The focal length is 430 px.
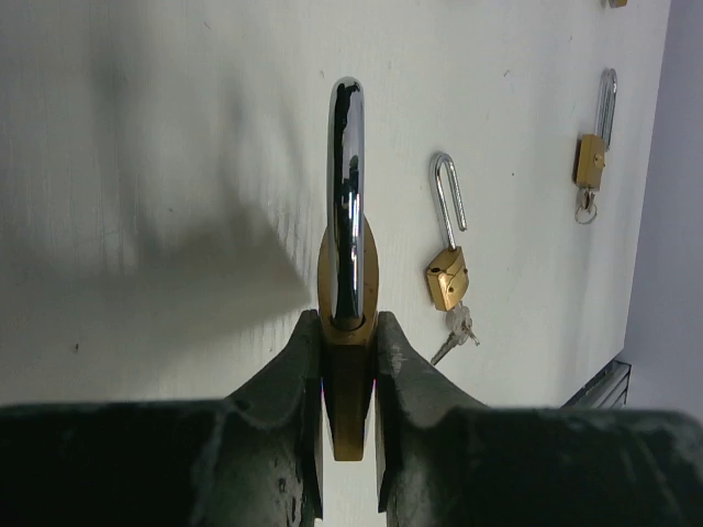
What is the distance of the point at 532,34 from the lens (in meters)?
0.299

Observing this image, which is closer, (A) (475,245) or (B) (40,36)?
(B) (40,36)

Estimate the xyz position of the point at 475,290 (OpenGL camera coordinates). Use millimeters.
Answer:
(78, -19, -287)

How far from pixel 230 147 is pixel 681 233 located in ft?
2.542

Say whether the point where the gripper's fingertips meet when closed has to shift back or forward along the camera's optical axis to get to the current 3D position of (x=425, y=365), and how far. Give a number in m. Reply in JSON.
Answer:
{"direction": "back", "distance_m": 0.054}

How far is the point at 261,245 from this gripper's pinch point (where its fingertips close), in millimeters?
42

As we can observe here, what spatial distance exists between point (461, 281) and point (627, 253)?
50.5cm

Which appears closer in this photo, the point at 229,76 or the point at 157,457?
the point at 157,457

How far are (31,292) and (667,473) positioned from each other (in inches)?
5.14

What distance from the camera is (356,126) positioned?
9.1 centimetres

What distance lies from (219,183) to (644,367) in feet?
2.716

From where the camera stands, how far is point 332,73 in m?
0.170

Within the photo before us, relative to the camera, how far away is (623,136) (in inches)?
20.47

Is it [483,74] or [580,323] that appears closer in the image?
[483,74]

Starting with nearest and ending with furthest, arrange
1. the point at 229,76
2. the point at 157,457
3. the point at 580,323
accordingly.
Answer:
the point at 157,457 < the point at 229,76 < the point at 580,323

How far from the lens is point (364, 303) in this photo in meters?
0.106

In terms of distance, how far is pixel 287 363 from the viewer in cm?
9.5

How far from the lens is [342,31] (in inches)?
6.75

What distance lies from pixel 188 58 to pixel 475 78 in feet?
0.584

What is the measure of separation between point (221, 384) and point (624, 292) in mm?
666

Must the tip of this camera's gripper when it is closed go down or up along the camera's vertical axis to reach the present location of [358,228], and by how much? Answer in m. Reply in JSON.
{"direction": "up", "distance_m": 0.027}

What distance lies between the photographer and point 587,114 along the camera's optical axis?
1.346 ft

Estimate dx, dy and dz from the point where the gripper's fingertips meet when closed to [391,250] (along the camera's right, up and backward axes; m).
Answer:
(0.019, 0.025, -0.065)

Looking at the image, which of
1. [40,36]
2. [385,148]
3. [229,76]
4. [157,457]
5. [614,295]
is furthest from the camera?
[614,295]

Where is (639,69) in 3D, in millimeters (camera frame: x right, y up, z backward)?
(357, 245, -537)

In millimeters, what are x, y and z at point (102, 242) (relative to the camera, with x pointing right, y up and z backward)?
(-71, 6, -118)

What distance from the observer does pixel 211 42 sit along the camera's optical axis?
0.133m
